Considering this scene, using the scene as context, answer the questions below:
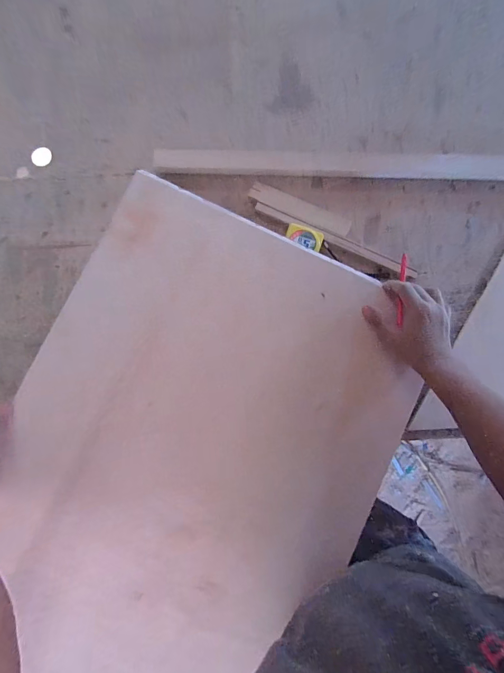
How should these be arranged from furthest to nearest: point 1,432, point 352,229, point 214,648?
point 352,229
point 1,432
point 214,648

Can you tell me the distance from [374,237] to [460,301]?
0.610ft

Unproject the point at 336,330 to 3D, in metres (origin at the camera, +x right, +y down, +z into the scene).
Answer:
(0.144, -0.009, 0.538)

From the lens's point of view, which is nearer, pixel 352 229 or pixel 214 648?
pixel 214 648

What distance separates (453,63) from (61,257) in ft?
2.85

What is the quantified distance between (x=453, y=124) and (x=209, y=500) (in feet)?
2.71

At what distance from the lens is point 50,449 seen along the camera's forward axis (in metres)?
0.49

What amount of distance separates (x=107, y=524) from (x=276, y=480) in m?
0.27

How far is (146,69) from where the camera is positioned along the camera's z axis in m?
0.66

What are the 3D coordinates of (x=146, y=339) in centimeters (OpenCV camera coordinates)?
(-17.4, 0.5, 51.7)

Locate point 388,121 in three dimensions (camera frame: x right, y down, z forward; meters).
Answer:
(0.269, -0.422, 0.621)

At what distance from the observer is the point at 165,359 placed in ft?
1.70

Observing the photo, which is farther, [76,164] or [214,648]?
[76,164]

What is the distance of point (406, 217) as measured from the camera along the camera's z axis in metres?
0.59

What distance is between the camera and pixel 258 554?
0.47m

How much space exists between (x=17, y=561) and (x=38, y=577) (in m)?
0.04

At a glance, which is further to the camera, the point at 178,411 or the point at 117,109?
the point at 117,109

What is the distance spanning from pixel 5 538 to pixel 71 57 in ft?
2.96

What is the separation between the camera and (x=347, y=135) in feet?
2.03

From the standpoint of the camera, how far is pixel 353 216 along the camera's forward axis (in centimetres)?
59.9

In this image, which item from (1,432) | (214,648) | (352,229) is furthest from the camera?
(352,229)

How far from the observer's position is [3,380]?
22.74 inches

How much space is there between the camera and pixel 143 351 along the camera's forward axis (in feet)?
1.69
